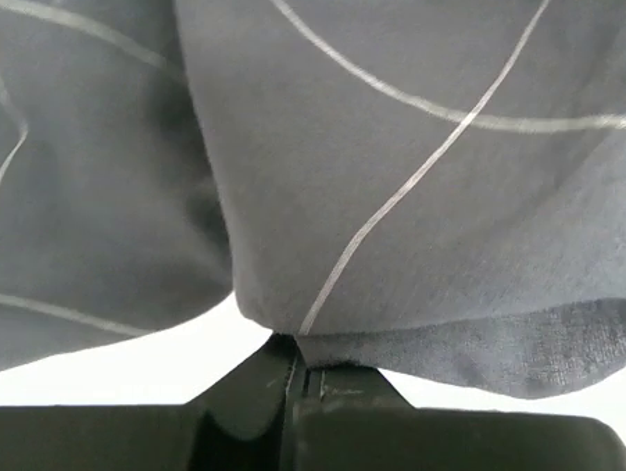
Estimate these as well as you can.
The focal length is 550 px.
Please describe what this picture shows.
The picture shows grey fabric with thin pale curved lines hanging in front of a bright white background, with its lower edge at the tips of a dark gripper.
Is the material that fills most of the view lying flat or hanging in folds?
It is hanging in loose folds.
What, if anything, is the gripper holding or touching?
A piece of grey fabric
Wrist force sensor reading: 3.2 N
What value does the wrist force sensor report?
3.2 N
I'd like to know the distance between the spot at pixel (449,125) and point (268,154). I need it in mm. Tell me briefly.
My estimate is 53 millimeters.
